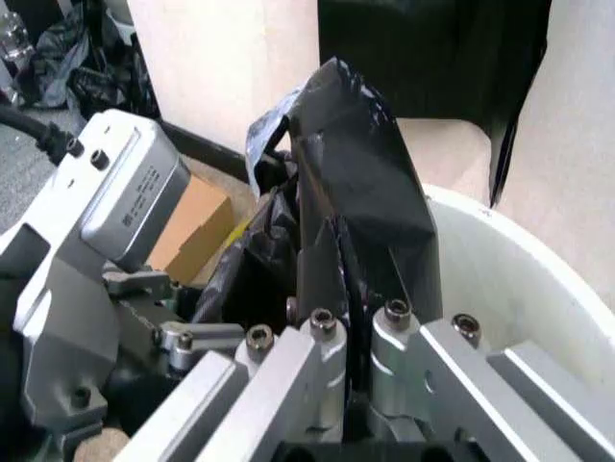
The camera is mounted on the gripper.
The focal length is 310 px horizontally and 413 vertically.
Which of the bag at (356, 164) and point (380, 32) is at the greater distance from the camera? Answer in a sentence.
That's point (380, 32).
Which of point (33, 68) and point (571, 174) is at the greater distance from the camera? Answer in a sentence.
That's point (33, 68).
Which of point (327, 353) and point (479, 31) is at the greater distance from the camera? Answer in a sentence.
That's point (479, 31).
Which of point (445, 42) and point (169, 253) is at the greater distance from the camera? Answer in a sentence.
That's point (169, 253).
